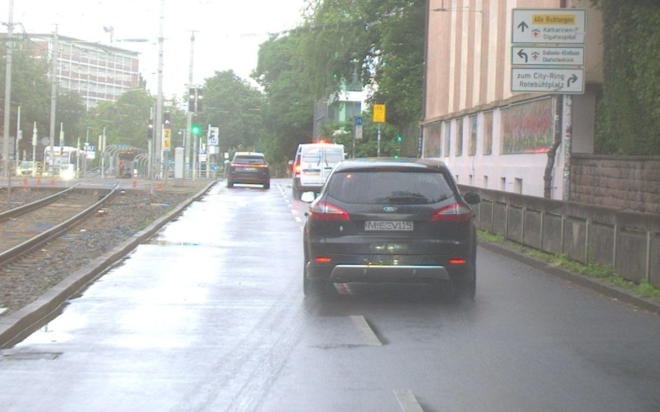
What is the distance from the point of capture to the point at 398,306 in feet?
68.8

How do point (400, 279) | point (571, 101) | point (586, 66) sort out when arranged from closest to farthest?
point (400, 279)
point (586, 66)
point (571, 101)

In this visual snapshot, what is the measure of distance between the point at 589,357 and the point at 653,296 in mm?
5838

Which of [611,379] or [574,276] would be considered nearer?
[611,379]

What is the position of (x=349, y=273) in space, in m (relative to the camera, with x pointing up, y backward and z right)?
(-0.67, -21.14, 0.20)

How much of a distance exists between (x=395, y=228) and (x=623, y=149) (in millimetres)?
22755

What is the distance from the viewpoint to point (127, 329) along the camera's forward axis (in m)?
17.4

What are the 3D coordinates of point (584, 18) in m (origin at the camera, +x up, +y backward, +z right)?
(3.59, -40.89, 4.89)

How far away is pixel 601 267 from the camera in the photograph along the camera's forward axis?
25722 millimetres

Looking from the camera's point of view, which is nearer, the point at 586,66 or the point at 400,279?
the point at 400,279

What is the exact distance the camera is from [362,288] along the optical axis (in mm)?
23240

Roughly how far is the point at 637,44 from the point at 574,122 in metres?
7.95

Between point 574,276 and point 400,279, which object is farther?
point 574,276

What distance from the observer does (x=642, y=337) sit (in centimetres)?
1727

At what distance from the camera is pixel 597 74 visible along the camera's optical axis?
40768 millimetres

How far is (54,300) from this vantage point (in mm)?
19091

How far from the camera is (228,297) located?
21.1 m

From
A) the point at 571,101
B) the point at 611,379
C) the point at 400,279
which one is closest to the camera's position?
the point at 611,379

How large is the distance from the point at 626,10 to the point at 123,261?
45.9 ft

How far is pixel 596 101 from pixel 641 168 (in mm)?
6679

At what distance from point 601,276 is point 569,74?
53.0ft

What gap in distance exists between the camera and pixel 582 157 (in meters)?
43.6

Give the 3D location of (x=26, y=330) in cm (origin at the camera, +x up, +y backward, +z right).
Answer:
(-96, -1654, -237)
